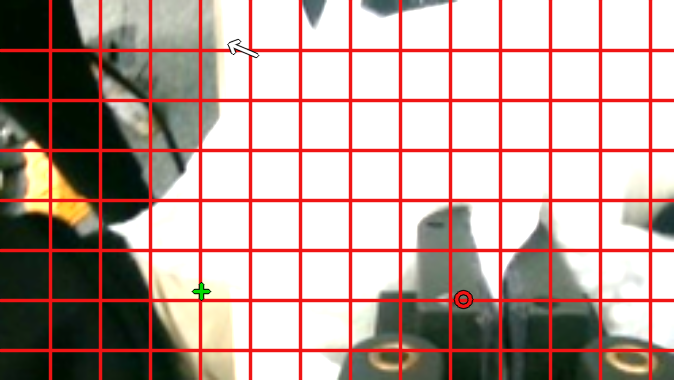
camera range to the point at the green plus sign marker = 35.9 cm
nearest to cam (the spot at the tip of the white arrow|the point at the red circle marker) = the point at the red circle marker
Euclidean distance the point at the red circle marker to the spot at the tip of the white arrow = 28.4 cm
